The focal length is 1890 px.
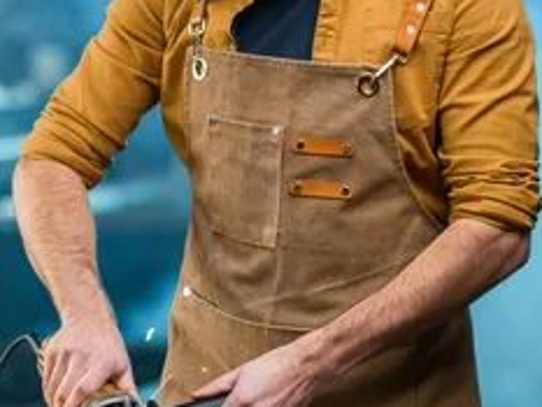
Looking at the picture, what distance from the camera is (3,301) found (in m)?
7.27

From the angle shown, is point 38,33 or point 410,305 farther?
point 38,33

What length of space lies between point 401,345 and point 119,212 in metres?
5.07

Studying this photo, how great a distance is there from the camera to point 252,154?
7.43 ft

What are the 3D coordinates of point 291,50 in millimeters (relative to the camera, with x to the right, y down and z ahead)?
(25, -184, 2263)

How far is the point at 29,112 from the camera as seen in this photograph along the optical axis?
728 centimetres

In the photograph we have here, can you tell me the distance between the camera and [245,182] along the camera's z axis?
2273 mm

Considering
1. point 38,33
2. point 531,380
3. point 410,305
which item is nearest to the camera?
point 410,305

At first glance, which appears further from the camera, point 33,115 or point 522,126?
point 33,115

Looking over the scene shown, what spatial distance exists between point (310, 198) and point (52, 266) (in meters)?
0.34

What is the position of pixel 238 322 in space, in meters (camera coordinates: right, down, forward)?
(-0.04, 0.14, 2.30)

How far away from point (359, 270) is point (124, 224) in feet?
16.5

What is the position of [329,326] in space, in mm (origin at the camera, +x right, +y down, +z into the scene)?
(65, 138, 2134)

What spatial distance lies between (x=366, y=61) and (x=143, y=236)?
503 centimetres

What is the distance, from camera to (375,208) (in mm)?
2237

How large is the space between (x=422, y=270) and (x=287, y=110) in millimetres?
255

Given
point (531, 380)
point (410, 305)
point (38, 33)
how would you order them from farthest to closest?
1. point (38, 33)
2. point (531, 380)
3. point (410, 305)

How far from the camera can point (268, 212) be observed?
226 cm

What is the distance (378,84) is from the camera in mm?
2197

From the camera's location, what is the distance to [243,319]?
7.52 feet

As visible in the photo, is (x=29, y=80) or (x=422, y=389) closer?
(x=422, y=389)

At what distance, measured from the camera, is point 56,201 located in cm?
237

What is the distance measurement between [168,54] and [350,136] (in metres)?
0.30
